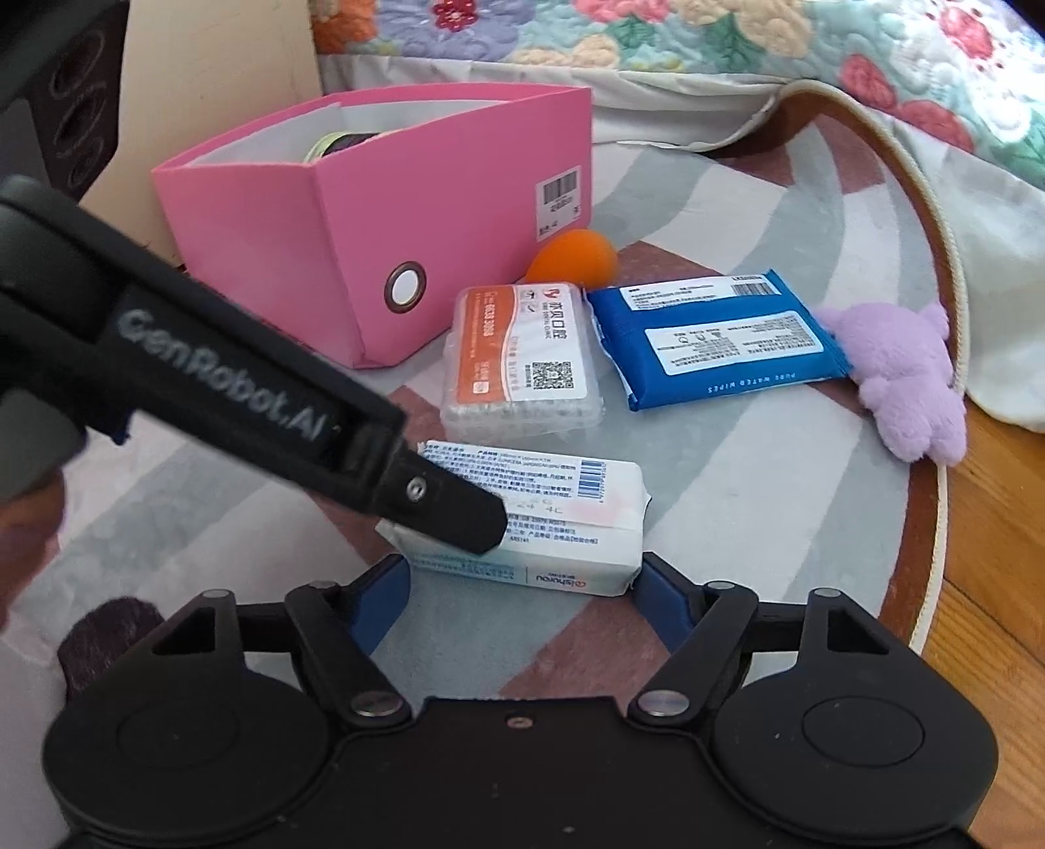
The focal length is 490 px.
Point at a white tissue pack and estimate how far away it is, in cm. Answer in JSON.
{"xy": [541, 515], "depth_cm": 13.5}
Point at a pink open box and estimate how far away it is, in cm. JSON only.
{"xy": [366, 260], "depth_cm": 18.7}
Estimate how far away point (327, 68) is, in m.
0.404
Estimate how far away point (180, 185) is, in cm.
23.1
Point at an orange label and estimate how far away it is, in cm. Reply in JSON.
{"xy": [522, 360], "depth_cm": 18.6}
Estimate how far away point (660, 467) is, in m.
0.190
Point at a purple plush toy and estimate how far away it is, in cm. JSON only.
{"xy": [908, 391], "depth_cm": 17.3}
